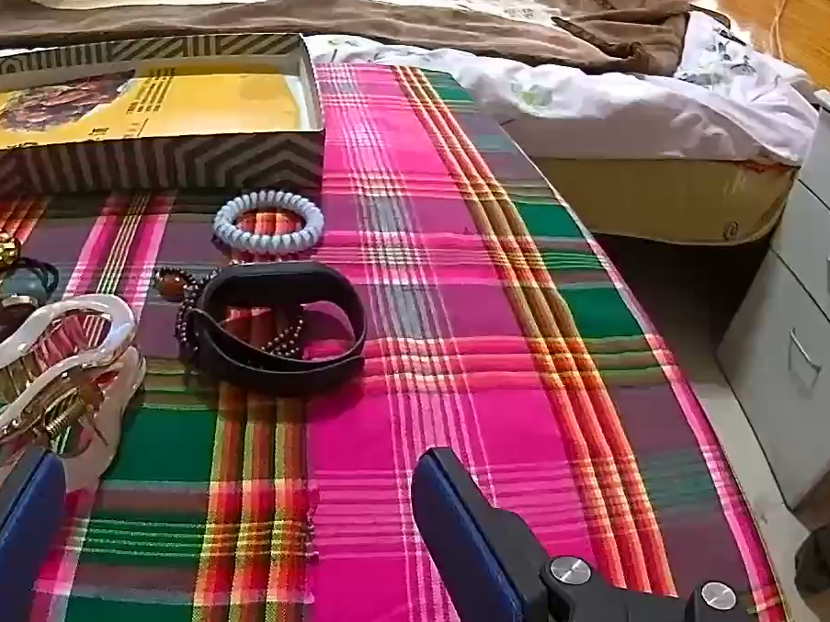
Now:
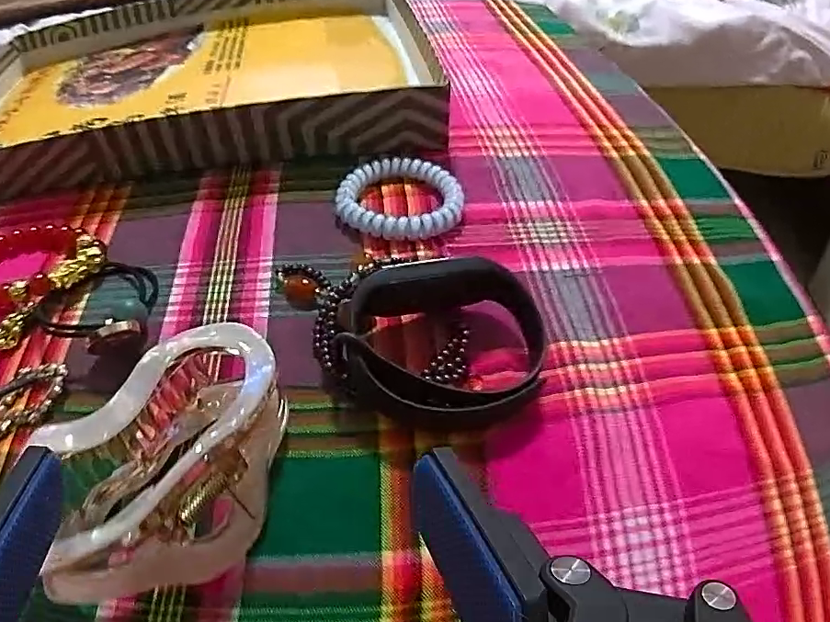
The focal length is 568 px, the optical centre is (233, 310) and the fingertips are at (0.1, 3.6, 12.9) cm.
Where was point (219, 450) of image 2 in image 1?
[81, 377]
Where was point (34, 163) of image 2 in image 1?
out of view
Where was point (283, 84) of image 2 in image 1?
[191, 126]
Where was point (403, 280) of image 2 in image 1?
[249, 275]
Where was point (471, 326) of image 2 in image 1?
[307, 319]
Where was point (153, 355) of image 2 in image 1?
[41, 311]
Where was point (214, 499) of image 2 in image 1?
[76, 422]
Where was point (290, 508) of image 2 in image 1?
[140, 444]
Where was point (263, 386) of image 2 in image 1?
[122, 337]
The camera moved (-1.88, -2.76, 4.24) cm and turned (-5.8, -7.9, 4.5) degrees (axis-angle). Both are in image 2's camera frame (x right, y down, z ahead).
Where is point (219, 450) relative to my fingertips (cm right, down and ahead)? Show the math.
In image 1: (81, 377)
Lens distortion: small
Corrected for the turn = (81, 377) rotated by (5.8, 7.9, -4.5) degrees = (166, 326)
Disparity in y = 326 − 450 = -124 px
Pixels from centre = 326 − 310 = 16 px
Depth = (focal length × move down − pixels from centre × move ahead) / disparity = (568 × (-2.76) − 16 × 4.24) / (-124) = (-1567.68 − 67.84) / (-124) = -1635.52 / (-124) = 13.2 cm
Right of the camera = (x − centre x) × depth / focal length = (219 − 233) × 13.2 / 568 = -0.3 cm
Down from the camera = (y − centre y) × depth / focal length = (450 − 310) × 13.2 / 568 = 3.3 cm
From the fingertips = (right, down, depth) − fingertips = (-0.3, 3.3, 13.2) − (0.1, 3.6, 12.9) = (-0.4, -0.3, 0.3) cm
Between the fingers? yes
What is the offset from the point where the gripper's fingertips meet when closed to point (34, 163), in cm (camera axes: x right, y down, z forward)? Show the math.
In image 1: out of view, so can't triangulate
Depth ≈ 27.8 cm
Right of the camera ≈ -10.5 cm
Down from the camera ≈ -7.8 cm
From the fingertips = (right, down, depth) − fingertips = (-10.5, -7.8, 27.8) − (0.1, 3.6, 12.9) = (-10.6, -11.4, 14.9) cm
Between the fingers? no
